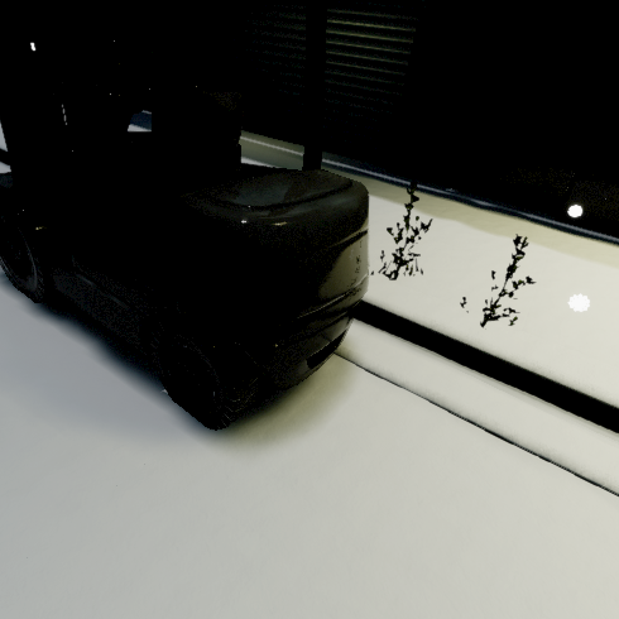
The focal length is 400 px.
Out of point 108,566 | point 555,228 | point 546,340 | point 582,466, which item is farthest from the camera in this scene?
point 555,228

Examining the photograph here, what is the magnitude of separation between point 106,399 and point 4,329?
38.0 inches

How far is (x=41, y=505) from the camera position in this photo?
5.42ft

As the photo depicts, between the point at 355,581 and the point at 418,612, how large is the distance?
9.5 inches

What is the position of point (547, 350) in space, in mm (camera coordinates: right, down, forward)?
(1501, 256, 2531)

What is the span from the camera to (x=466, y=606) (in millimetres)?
1523

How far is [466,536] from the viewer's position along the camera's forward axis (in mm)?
1767

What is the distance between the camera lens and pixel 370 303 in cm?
287

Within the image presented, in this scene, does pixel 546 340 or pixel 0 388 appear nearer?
pixel 0 388

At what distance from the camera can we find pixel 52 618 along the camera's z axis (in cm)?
135

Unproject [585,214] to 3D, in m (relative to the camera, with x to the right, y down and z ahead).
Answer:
(3.48, -1.21, 5.04)

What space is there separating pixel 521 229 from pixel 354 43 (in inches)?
155

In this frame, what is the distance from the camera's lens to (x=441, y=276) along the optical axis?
132 inches

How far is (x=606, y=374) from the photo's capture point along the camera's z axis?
2364 millimetres

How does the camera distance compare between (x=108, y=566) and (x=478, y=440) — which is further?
(x=478, y=440)

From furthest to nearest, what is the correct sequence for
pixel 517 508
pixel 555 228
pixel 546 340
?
pixel 555 228, pixel 546 340, pixel 517 508

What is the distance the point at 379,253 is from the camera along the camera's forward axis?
3.58 meters

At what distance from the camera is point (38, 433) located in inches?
75.7

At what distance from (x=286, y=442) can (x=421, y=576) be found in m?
0.81

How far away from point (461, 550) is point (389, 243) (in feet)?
8.84

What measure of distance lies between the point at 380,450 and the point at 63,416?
1.60 metres

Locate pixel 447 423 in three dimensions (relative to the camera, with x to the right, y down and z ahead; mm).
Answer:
(789, 647, 2298)

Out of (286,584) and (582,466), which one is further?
(582,466)
